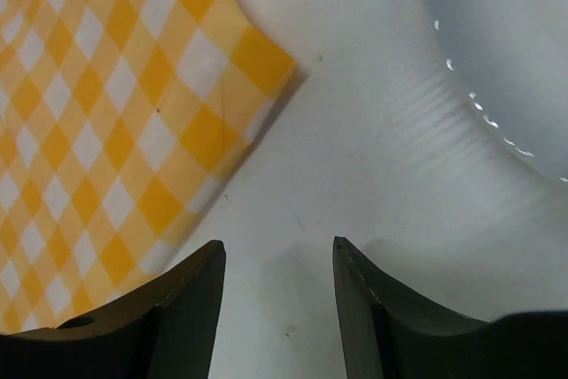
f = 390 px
Dragging the orange-and-white checked cloth located at 129,83 to the right in the image: toward the centre or away from the centre?
toward the centre
After turning this image 90 degrees to the left, is the orange-and-white checked cloth located at 129,83 in the top or bottom half?
bottom
